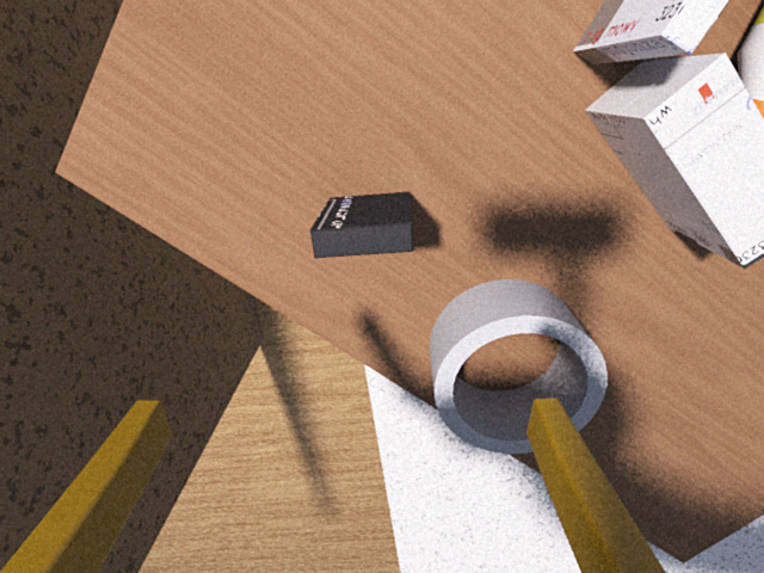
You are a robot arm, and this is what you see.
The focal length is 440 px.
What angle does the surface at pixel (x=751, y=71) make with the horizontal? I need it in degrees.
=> 87°.
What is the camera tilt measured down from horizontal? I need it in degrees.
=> 65°.
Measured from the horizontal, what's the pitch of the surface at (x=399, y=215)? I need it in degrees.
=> 90°.
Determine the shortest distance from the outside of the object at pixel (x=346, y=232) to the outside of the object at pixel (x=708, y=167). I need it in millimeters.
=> 101 millimetres.
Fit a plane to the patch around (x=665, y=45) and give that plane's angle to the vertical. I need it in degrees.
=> 0°.
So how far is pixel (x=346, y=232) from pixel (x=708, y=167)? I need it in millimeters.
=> 154 millimetres.
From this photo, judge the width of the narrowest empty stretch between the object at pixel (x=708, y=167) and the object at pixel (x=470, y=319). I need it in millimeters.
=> 72 millimetres.
